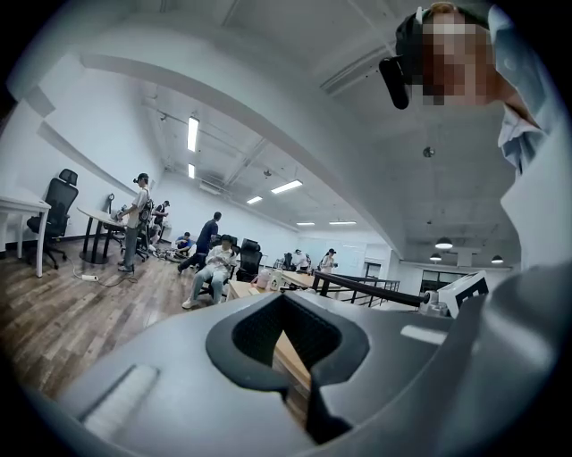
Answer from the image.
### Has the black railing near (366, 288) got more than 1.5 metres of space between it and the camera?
No

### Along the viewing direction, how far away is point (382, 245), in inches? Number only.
187.4

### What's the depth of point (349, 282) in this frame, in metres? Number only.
1.152

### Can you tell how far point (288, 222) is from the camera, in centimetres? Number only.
619.3

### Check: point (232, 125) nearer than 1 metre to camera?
No

